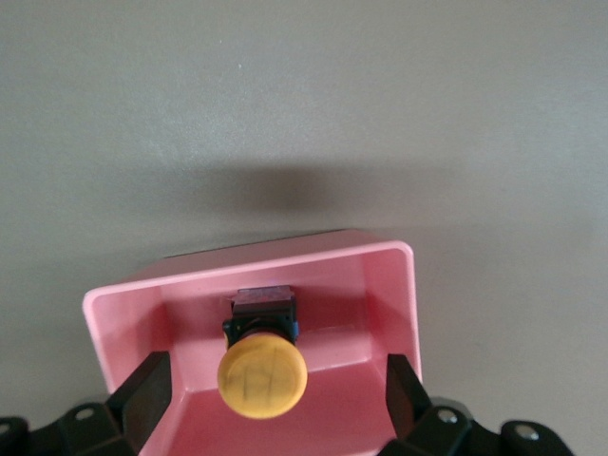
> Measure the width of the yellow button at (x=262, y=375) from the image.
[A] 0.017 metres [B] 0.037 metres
[B] 0.037 metres
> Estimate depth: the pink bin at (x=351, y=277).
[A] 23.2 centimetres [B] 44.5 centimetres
[A] 23.2 centimetres
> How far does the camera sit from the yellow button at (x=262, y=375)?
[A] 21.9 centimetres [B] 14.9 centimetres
[B] 14.9 centimetres
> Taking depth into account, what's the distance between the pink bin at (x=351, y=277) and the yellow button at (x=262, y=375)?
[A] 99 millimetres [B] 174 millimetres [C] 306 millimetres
[A] 99 millimetres
